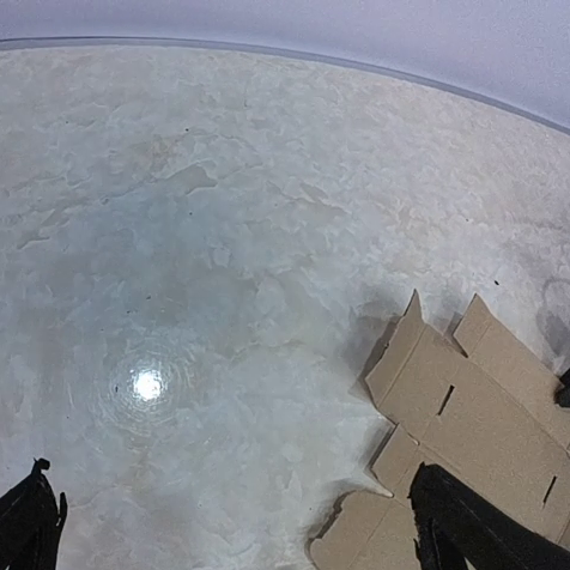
does the gripper need to shift right to line up with the cardboard at [471, 407]
yes

